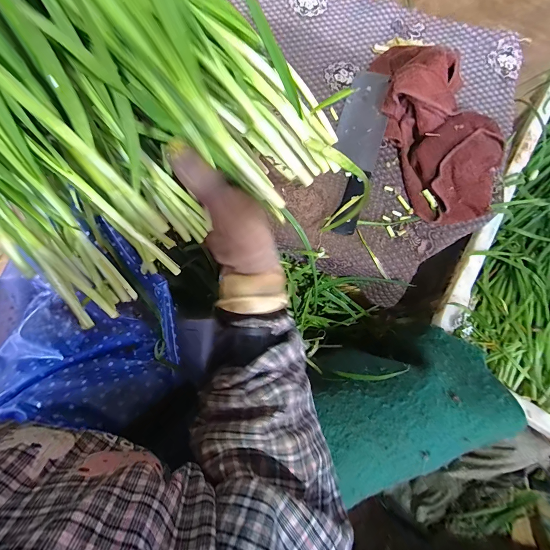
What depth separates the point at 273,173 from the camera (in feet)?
1.432

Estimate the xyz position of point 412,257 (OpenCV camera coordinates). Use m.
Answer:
(0.191, -0.025, 0.418)

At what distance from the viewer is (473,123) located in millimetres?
408

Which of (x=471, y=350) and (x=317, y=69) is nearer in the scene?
(x=471, y=350)

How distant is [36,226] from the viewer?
20.0 cm

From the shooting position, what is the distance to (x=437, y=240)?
1.392ft

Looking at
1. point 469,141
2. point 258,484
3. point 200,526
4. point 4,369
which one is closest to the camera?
point 200,526

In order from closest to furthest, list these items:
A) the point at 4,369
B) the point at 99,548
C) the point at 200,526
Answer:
the point at 99,548
the point at 200,526
the point at 4,369

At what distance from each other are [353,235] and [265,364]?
0.786ft

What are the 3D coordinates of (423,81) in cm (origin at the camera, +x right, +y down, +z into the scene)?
(19.0, -24.7, 38.6)

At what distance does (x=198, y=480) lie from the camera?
0.758ft

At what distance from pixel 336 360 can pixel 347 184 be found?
0.255 m

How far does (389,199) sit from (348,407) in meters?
0.286

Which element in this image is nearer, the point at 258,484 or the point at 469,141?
the point at 258,484

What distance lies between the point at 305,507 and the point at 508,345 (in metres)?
0.352

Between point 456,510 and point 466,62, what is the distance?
73.1 centimetres

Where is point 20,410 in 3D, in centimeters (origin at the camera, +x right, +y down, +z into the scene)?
(-25.2, 13.4, 29.9)

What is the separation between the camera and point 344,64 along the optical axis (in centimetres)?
47.8

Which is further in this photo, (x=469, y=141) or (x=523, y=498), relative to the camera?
(x=523, y=498)

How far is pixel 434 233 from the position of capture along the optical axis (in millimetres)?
426

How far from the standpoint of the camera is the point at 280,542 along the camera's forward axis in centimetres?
20.0

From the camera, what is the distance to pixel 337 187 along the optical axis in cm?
43.5

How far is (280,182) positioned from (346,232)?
0.119 meters
